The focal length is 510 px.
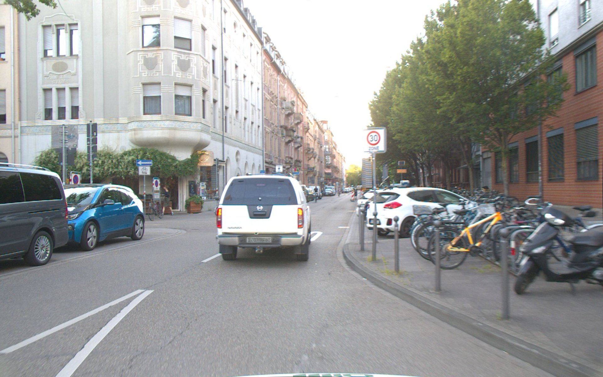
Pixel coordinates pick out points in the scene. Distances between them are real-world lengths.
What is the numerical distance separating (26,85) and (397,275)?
97.7ft

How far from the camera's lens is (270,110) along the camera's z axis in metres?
58.0

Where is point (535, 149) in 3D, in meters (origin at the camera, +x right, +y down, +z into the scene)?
(13.16, -1.96, 29.13)

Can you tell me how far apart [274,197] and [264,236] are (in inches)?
66.7

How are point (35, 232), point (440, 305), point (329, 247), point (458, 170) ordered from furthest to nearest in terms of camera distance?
point (458, 170) > point (329, 247) > point (35, 232) > point (440, 305)

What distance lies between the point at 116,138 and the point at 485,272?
86.0 ft

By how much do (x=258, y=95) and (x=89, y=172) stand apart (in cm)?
2546

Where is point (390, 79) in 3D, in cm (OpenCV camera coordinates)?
(755, -913, 4574)

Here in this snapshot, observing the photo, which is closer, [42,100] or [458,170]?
[42,100]

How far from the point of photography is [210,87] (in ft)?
114

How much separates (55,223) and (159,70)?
1998 centimetres

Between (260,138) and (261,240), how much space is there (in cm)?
4266

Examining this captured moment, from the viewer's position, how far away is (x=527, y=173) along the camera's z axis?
30.6m

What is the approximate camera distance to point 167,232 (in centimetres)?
1777

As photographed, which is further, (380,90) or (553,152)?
(380,90)

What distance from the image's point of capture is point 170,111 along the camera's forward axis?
94.7ft

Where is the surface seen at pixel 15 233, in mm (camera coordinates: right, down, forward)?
(-5211, 813, 9077)

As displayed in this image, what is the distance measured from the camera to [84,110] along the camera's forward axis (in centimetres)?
3008

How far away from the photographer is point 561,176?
2522 centimetres

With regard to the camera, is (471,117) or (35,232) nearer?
(35,232)

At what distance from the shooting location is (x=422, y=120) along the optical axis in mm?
29041

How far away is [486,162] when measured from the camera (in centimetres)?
4110

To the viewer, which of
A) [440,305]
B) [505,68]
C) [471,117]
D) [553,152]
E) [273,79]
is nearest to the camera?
[440,305]
